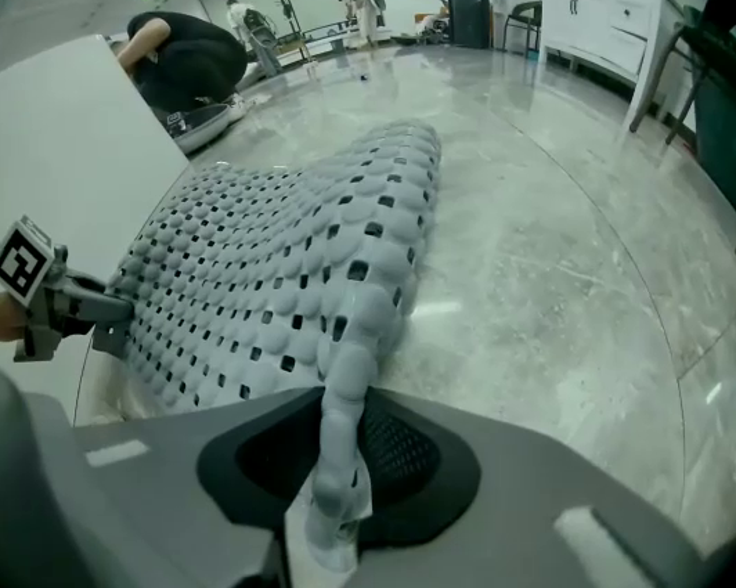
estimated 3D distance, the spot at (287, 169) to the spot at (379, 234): 21 cm
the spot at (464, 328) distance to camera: 14 cm
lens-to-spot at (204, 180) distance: 22 cm
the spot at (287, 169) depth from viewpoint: 24 cm
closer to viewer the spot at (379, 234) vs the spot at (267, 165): the spot at (379, 234)
